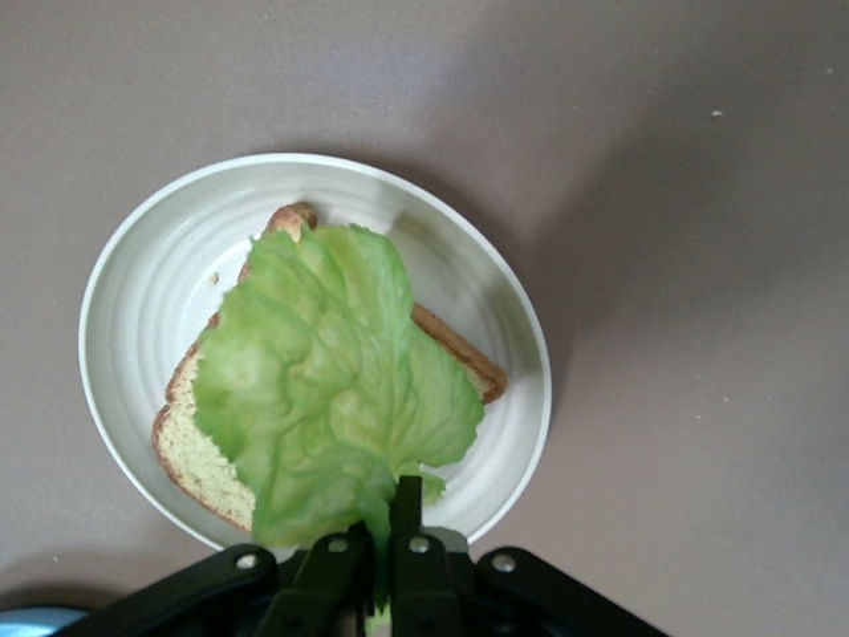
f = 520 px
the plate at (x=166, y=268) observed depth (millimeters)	210
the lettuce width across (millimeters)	61
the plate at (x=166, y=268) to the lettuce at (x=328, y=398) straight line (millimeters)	121
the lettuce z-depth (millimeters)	131
